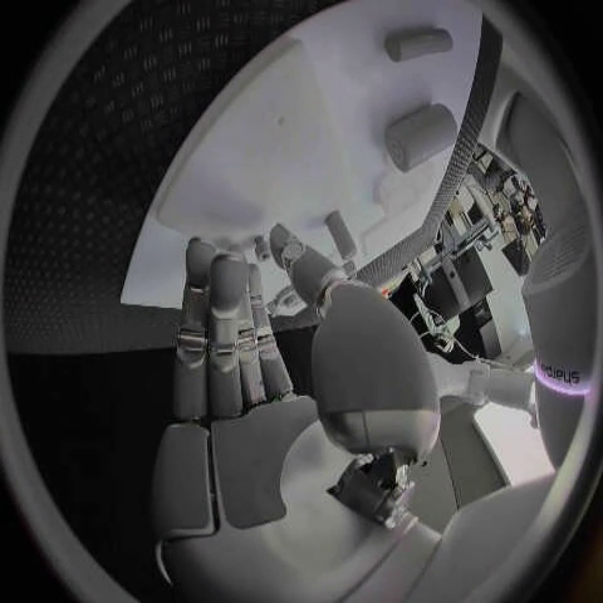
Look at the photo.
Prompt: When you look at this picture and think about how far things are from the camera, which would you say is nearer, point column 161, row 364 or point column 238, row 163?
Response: point column 238, row 163

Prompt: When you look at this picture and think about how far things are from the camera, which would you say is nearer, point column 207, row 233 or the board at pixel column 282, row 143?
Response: board at pixel column 282, row 143

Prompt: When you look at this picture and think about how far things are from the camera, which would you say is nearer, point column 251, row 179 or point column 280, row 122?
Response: point column 280, row 122

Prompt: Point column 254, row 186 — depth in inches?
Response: 4

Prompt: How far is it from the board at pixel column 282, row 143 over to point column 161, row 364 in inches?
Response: 13

